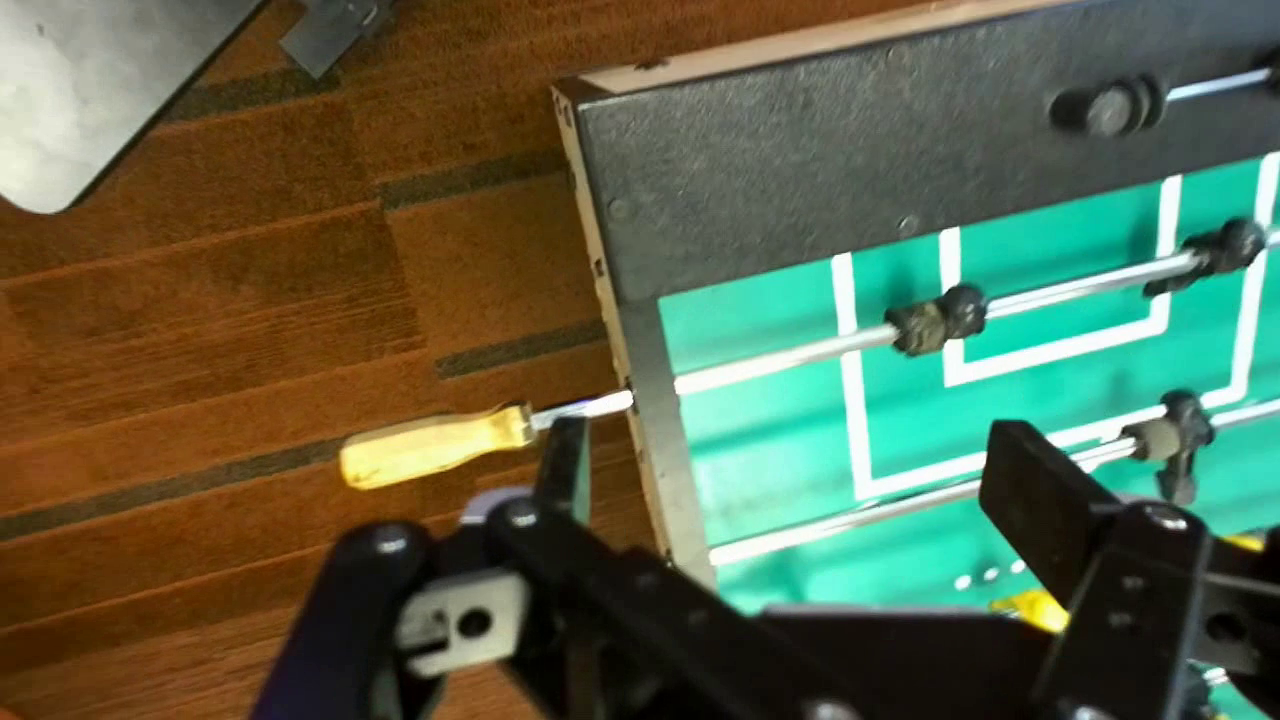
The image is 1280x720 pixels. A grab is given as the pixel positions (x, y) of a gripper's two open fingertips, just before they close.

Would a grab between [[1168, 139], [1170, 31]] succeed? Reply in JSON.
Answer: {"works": false, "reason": "misses"}

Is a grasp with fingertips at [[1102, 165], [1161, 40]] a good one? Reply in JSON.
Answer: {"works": true}

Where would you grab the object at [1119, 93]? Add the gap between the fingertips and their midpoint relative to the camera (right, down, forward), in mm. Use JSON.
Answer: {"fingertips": [[1108, 65], [1109, 151]], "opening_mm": 52, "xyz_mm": [279, -153, 442]}

